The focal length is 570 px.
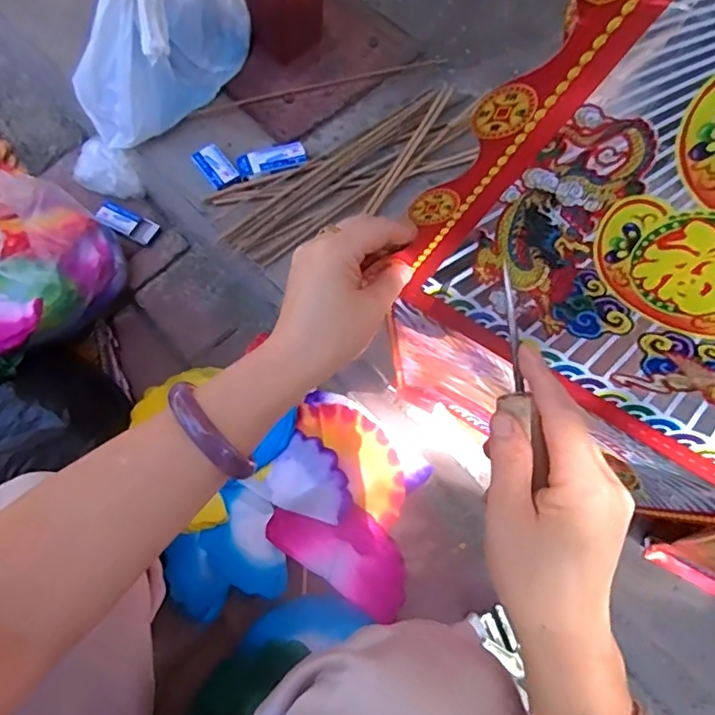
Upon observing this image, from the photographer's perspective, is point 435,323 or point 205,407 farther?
point 435,323

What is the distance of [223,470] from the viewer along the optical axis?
320 mm

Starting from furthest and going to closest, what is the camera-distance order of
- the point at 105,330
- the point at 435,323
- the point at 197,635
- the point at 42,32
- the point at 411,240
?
the point at 42,32
the point at 105,330
the point at 197,635
the point at 435,323
the point at 411,240

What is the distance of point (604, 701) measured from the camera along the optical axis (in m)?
0.257

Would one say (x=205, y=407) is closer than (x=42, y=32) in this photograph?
Yes

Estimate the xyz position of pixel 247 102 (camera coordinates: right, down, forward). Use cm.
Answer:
(-15.7, -35.8, 80.0)

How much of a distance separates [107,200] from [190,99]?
0.207 meters

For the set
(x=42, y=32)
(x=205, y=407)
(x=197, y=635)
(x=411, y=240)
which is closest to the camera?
(x=205, y=407)

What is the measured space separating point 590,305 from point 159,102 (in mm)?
618

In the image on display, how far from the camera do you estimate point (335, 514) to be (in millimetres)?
684

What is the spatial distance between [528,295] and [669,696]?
47.1 cm

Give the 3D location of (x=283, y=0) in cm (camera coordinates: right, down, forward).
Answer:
(-9.8, -46.4, 74.6)

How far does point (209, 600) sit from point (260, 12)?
78.6cm

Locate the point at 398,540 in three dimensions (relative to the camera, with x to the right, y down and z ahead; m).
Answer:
(0.048, 0.225, 0.698)

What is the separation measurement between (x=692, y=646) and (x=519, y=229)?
19.41 inches

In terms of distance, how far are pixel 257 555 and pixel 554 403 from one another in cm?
48.8

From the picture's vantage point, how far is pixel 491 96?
0.264 meters

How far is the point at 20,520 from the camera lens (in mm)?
279

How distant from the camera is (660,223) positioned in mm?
298

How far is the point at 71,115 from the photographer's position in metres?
0.924

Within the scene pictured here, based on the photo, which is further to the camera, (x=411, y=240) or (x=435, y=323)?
(x=435, y=323)

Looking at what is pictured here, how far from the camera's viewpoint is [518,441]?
0.294 metres

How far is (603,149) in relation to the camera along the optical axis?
28.6 centimetres
